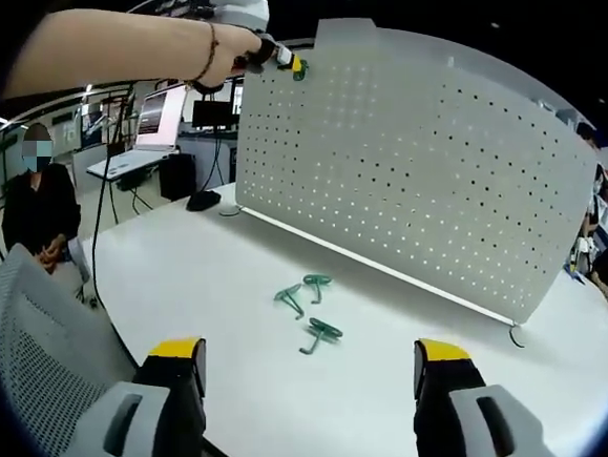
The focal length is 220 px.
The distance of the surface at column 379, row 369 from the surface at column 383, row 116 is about 35 cm.
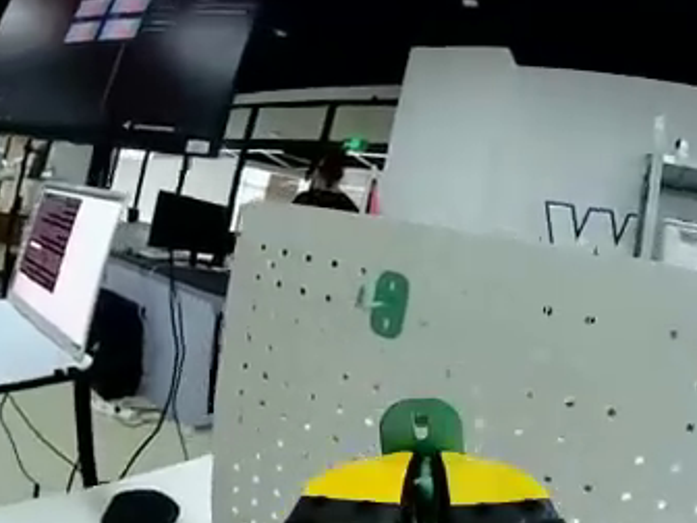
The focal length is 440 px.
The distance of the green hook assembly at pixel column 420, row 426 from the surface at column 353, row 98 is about 421 cm.
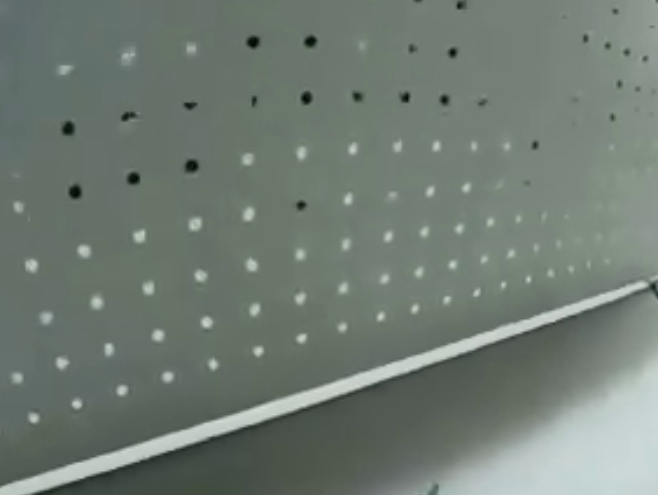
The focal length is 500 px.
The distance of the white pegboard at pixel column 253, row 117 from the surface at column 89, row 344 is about 13 cm.
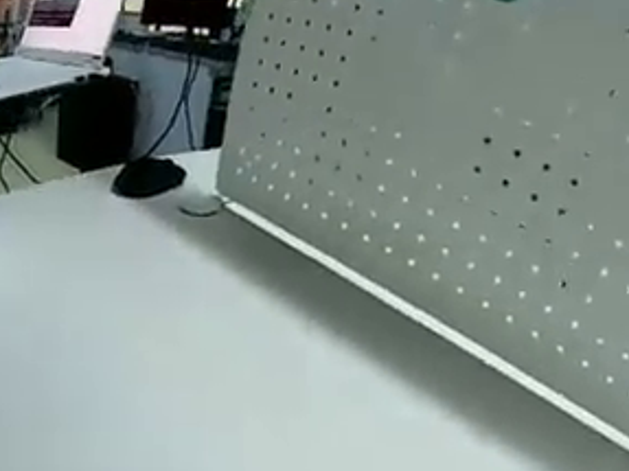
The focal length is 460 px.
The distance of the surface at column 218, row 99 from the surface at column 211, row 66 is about 18 cm.
